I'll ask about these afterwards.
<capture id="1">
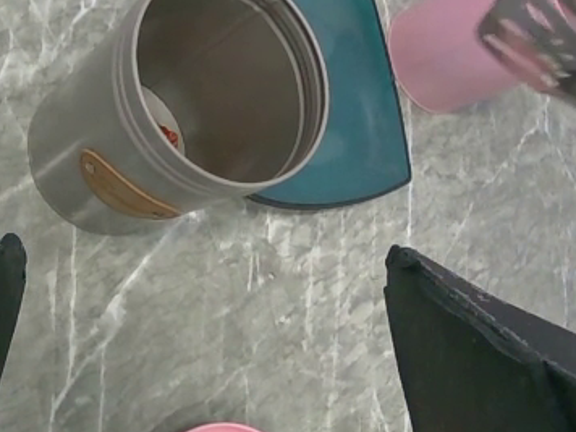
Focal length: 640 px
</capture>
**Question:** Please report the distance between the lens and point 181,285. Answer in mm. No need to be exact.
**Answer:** Looks like 417 mm.

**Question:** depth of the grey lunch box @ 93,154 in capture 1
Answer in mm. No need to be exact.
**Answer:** About 294 mm.

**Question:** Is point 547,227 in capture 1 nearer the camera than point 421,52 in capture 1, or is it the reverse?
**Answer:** Point 421,52 in capture 1 sits closer.

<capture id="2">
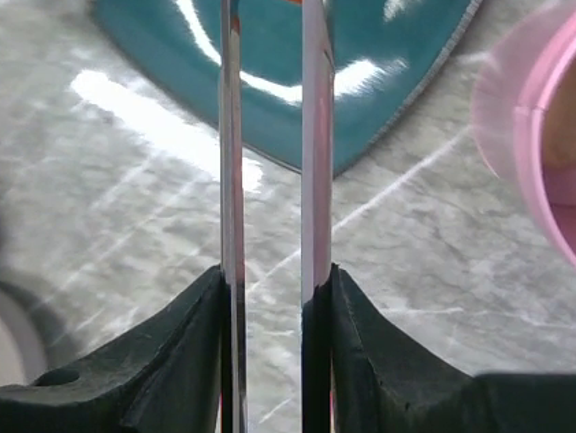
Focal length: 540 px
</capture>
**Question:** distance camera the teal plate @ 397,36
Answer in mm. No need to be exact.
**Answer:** 271 mm.

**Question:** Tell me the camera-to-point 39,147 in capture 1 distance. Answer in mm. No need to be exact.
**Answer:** Depth: 351 mm.

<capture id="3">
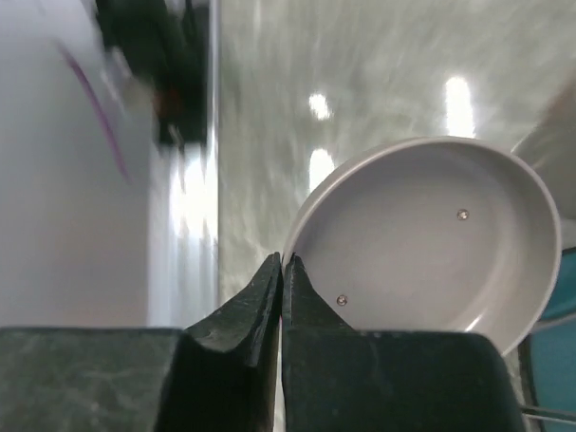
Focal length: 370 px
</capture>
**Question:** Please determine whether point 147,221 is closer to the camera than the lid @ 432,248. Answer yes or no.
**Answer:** no

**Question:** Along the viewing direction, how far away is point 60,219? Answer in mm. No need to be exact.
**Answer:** 510 mm, roughly.

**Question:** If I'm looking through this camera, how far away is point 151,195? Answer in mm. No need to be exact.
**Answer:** It's roughly 462 mm from the lens.

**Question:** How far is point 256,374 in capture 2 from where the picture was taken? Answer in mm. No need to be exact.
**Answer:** Maybe 363 mm.

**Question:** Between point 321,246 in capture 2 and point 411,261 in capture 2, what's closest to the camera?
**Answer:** Going with point 321,246 in capture 2.

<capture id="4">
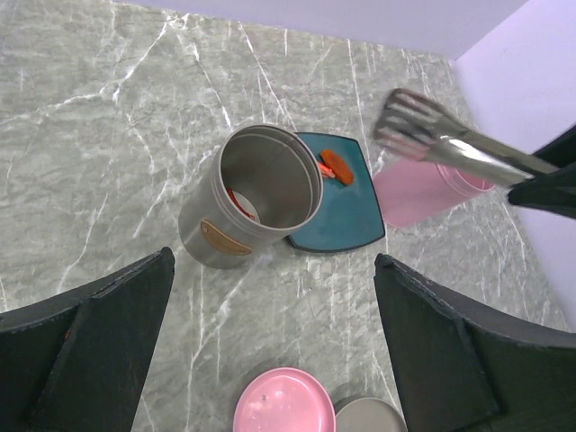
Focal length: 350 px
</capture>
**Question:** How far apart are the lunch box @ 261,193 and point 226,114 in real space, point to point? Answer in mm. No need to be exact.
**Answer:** 149 mm or so.

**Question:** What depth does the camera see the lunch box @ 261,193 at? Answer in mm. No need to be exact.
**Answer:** 434 mm or so.

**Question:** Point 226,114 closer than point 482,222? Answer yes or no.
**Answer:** yes

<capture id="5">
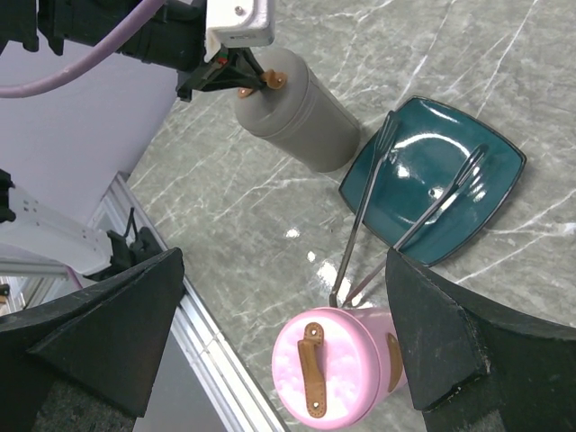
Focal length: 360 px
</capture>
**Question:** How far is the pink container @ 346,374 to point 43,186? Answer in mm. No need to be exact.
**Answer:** Straight line: 787 mm.

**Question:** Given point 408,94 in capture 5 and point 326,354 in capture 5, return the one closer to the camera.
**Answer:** Pretty sure it's point 326,354 in capture 5.

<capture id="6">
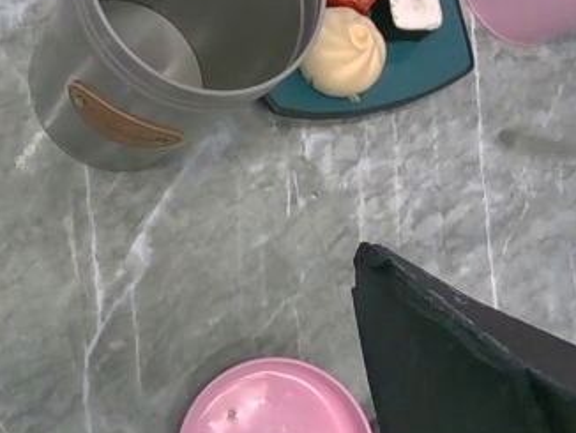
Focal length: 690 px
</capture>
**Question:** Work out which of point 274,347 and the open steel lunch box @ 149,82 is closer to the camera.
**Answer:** Should be the open steel lunch box @ 149,82.

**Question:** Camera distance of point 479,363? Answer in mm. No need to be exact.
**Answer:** Close to 92 mm.

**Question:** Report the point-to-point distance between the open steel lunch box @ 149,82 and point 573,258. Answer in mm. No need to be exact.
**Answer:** approx 402 mm

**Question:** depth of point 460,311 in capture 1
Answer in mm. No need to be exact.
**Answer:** 106 mm.

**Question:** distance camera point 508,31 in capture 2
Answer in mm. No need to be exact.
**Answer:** Point 508,31 in capture 2 sits about 275 mm away.

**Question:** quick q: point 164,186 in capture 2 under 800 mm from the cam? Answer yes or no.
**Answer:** yes

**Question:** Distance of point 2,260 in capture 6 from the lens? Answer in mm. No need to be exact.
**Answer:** 360 mm or so.

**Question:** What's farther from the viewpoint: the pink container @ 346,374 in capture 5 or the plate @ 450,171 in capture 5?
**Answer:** the plate

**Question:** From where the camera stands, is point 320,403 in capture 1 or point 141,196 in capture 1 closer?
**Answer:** Point 141,196 in capture 1 is closer to the camera.

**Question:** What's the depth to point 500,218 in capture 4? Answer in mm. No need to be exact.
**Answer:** Estimated at 749 mm.

